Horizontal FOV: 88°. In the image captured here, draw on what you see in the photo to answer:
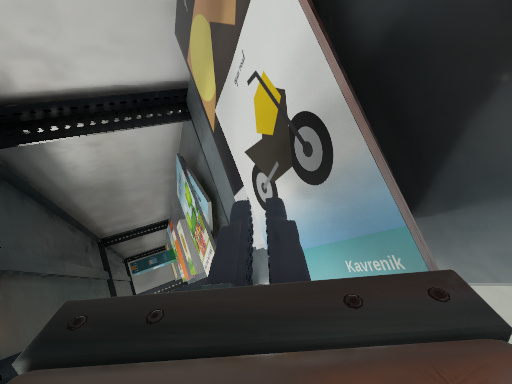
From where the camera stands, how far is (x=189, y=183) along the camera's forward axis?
1.988 feet

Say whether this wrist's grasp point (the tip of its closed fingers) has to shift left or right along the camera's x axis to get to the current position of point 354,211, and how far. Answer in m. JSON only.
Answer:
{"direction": "right", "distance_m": 0.048}

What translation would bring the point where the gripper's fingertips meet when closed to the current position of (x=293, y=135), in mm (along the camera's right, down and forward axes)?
(22, -48, 3)

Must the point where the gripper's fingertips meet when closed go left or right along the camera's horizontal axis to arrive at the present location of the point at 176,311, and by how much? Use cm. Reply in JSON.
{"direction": "left", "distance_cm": 2.3}

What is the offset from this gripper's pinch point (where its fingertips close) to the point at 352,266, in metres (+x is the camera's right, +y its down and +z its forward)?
(0.052, 0.028, -0.015)

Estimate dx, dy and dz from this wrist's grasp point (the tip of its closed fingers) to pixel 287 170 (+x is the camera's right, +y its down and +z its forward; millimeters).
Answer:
(20, -28, 20)

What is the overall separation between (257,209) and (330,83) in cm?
14.1

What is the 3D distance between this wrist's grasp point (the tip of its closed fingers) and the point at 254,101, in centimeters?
8.8

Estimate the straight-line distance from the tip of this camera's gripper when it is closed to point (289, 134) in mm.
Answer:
54

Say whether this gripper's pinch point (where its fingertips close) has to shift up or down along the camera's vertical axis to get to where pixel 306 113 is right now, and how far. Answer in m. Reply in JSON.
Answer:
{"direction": "up", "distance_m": 0.057}

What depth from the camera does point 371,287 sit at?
7.0cm

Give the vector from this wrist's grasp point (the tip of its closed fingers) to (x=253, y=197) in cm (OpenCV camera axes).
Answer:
(-0.4, -0.8, 8.5)

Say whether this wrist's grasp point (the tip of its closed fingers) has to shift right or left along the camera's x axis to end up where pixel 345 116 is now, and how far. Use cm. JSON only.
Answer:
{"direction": "right", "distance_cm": 4.0}

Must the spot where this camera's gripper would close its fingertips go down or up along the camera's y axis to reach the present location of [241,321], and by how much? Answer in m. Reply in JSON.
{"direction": "down", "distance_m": 0.018}

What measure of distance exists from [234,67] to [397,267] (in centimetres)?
18.2

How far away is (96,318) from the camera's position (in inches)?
2.76

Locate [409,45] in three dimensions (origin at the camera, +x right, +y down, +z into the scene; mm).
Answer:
(78, -74, 136)

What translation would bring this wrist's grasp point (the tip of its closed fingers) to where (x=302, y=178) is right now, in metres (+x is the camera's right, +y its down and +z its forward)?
(0.028, -0.022, 0.007)

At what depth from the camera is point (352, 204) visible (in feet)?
0.447

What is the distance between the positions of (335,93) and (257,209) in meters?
0.140
